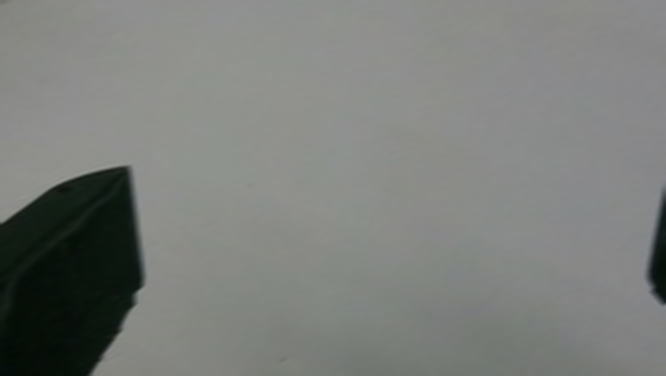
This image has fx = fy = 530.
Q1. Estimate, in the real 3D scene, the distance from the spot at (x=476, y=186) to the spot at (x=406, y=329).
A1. about 65 millimetres

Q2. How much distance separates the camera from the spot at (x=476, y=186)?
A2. about 205 millimetres

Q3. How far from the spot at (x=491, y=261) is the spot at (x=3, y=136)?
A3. about 222 millimetres

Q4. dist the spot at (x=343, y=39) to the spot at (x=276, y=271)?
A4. about 135 millimetres

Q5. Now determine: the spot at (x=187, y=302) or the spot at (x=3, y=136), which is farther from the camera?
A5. the spot at (x=3, y=136)

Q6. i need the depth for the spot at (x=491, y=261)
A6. about 185 millimetres

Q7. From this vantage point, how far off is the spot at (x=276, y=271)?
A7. about 190 millimetres

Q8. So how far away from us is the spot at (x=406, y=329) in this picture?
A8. about 173 millimetres

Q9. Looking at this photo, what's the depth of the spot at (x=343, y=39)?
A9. about 269 millimetres

